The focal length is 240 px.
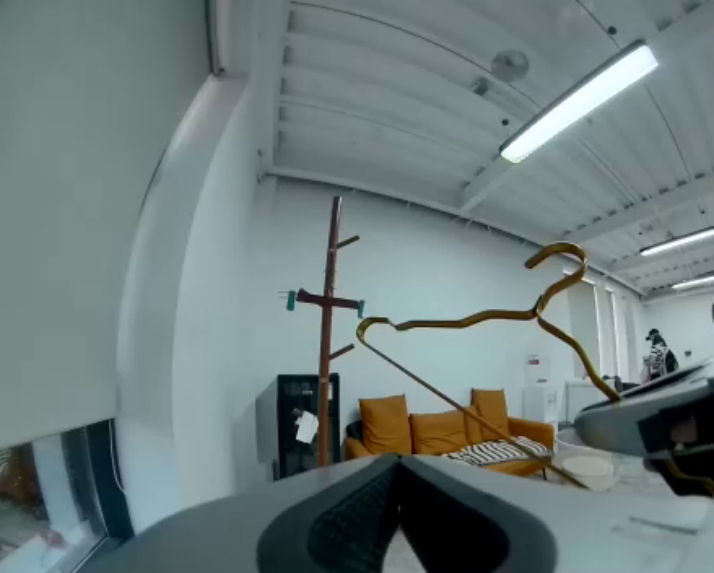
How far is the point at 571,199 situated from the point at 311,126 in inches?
109.70

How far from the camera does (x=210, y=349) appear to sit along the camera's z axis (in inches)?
45.39

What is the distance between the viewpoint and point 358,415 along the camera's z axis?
1.77 metres

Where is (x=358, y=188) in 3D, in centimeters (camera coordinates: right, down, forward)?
(0.4, -94.3, 234.0)

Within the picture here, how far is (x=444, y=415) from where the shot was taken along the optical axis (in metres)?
1.79

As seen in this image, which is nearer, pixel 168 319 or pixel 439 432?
pixel 168 319

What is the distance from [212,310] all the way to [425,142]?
2.05 metres

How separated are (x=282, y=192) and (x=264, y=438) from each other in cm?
207.9

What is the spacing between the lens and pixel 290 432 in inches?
52.17

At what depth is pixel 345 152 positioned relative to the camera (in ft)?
7.21

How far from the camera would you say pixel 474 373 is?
6.977 feet

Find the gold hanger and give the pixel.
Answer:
(477, 319)

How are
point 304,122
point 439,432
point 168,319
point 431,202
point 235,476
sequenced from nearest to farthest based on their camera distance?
point 168,319, point 235,476, point 439,432, point 304,122, point 431,202

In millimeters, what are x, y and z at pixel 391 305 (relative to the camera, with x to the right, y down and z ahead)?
(300, 161, 2150)

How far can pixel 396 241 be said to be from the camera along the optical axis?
2377mm

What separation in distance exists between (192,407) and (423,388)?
1.74m

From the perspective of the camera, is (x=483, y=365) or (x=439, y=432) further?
(x=483, y=365)

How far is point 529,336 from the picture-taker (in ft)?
8.04

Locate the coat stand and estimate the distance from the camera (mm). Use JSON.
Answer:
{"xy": [326, 345], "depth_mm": 776}
